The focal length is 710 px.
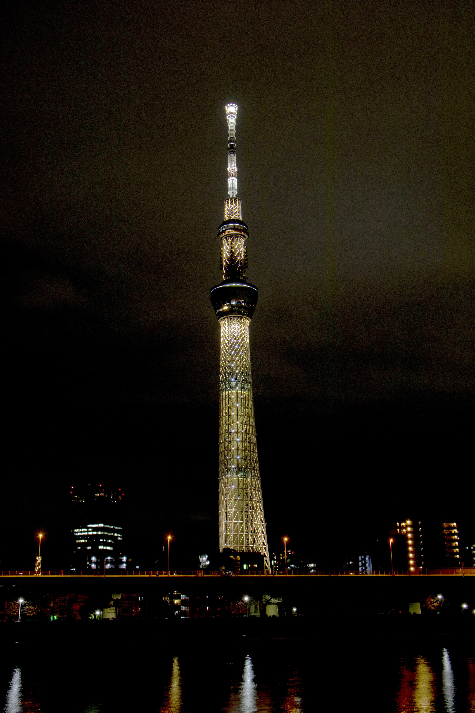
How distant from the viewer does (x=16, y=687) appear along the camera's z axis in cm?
6066

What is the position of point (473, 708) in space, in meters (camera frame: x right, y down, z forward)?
(16.73, 24.94, 50.56)

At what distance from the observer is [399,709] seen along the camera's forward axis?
165ft

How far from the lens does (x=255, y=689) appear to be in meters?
58.8

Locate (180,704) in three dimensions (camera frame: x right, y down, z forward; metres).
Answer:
(-4.21, 25.82, 53.06)

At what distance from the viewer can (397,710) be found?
4978 cm

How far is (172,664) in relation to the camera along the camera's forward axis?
2980 inches

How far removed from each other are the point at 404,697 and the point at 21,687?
31684 mm

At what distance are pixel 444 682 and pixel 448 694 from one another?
6080 millimetres

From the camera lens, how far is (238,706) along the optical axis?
5166 centimetres

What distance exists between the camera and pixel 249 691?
58031 mm

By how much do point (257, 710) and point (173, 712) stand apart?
19.3 feet

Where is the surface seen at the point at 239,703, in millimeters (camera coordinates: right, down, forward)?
(128, 25754, 53062)

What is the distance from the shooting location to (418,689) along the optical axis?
192 feet

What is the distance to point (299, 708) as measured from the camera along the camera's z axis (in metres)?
50.4
